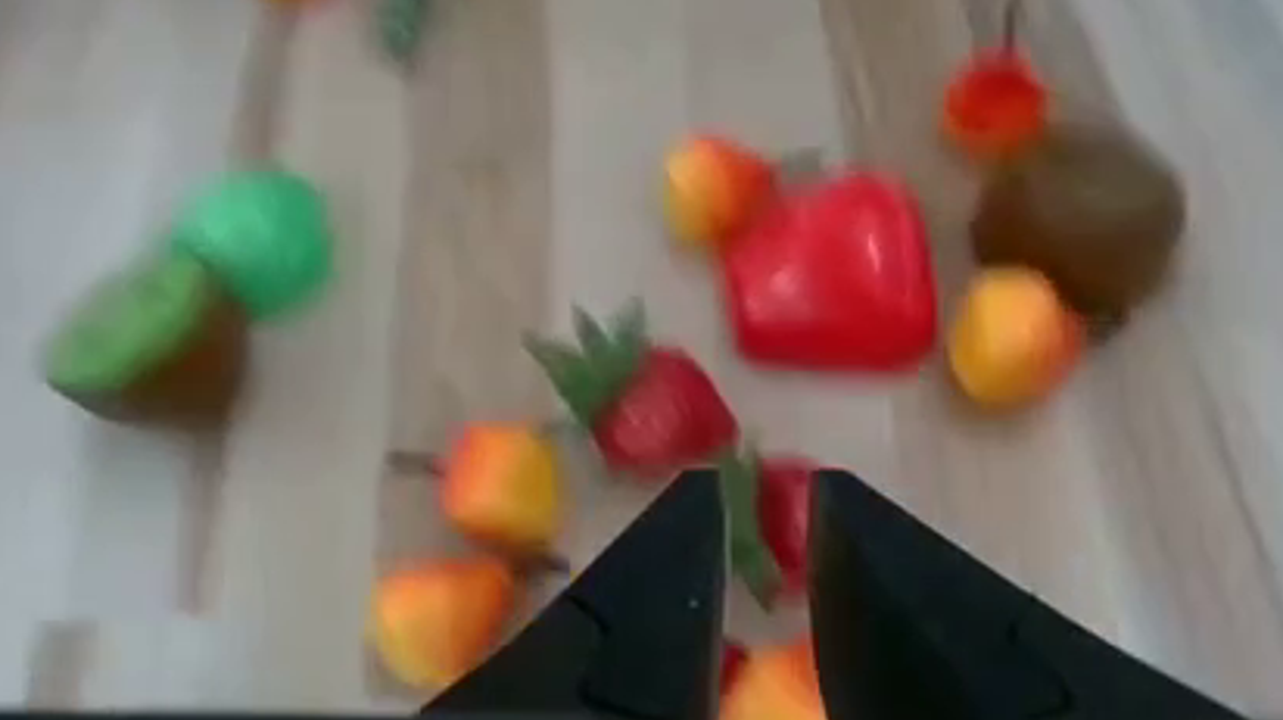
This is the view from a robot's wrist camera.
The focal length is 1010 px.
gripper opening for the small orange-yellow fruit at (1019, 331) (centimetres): 3
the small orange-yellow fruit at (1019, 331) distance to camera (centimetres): 23
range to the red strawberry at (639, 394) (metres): 0.24
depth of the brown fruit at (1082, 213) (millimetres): 245
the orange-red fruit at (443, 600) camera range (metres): 0.22
